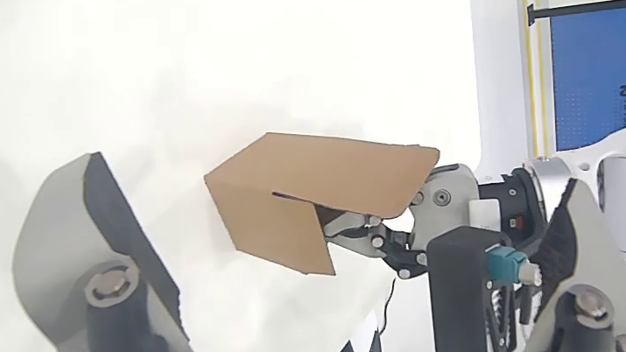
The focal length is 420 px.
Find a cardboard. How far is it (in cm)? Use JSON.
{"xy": [270, 195], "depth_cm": 30.4}
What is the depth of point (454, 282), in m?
0.20
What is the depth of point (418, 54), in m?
0.62
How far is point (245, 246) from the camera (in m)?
0.36
